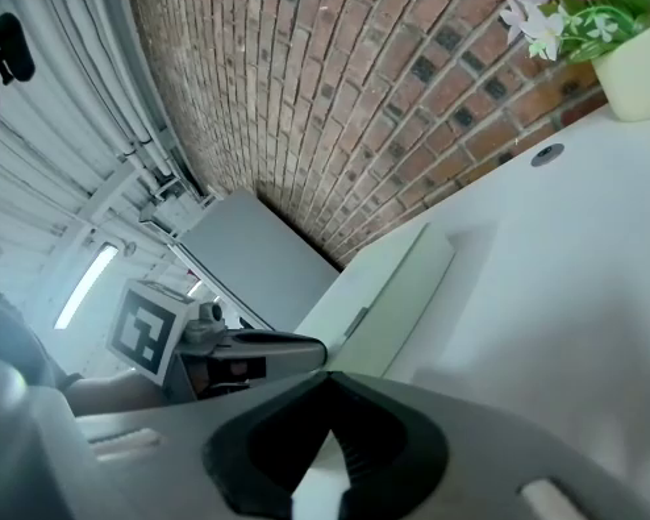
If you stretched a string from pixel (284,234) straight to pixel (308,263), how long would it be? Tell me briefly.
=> Looks like 21.7 centimetres.
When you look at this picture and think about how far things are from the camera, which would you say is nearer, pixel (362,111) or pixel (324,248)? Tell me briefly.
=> Pixel (362,111) sits closer.
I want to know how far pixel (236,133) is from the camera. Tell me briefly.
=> It's 85.5 centimetres away.
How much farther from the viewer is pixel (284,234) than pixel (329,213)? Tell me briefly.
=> My estimate is 24.1 centimetres.
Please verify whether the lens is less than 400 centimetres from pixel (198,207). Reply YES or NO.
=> YES.
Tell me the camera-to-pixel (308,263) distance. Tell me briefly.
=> Roughly 113.6 centimetres from the viewpoint.
